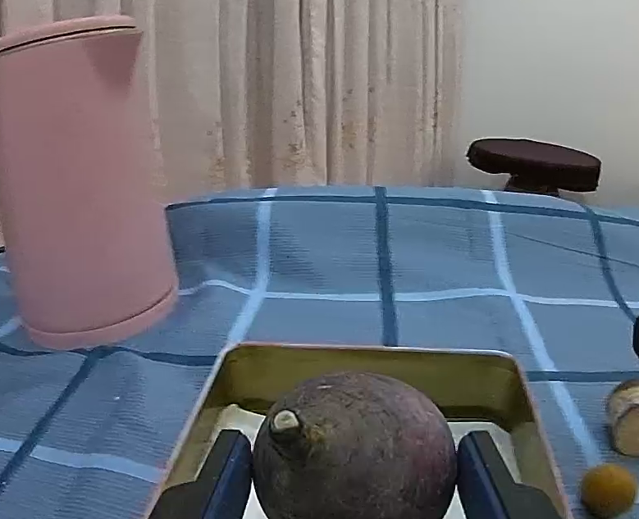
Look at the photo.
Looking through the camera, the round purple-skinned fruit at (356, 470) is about 9.8 centimetres away.
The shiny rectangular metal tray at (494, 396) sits 24.7 centimetres from the camera.
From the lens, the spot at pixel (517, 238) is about 43.5 centimetres away.
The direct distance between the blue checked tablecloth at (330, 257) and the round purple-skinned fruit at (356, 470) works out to 33.9 centimetres.
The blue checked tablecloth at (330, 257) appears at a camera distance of 43.4 centimetres.
